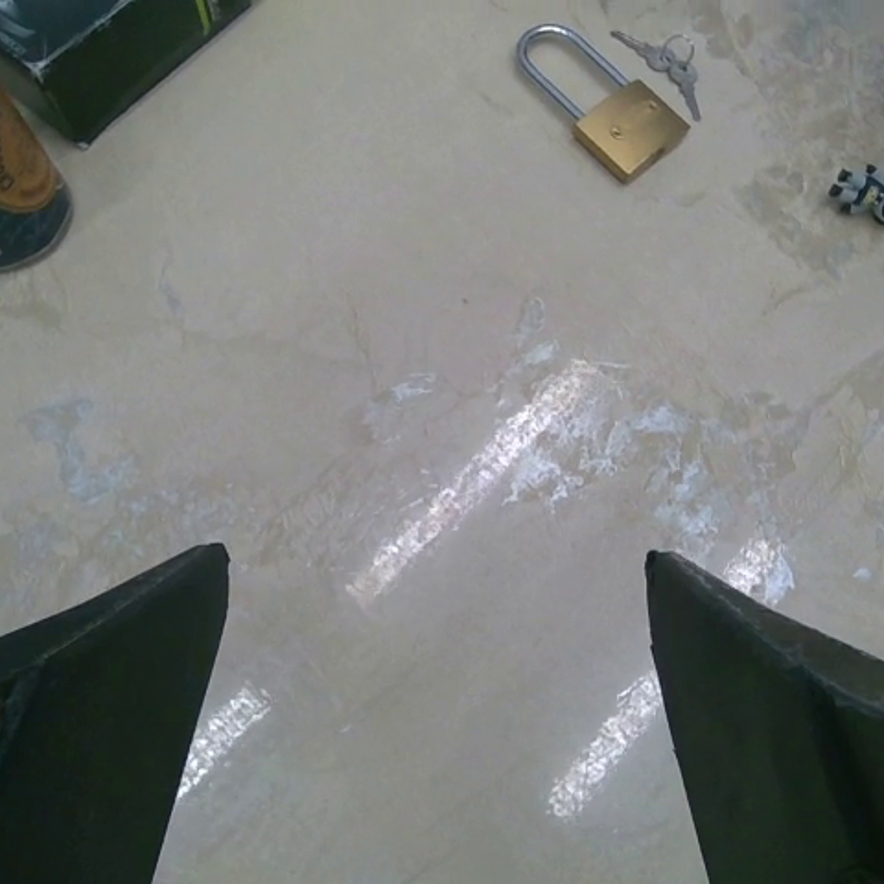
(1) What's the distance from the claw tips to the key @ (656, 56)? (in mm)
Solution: 430 mm
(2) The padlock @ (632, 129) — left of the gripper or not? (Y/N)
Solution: N
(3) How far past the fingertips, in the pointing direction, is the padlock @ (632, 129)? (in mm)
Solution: 337 mm
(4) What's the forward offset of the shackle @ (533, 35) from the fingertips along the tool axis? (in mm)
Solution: 404 mm
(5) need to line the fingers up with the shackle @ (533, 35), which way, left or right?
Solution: right
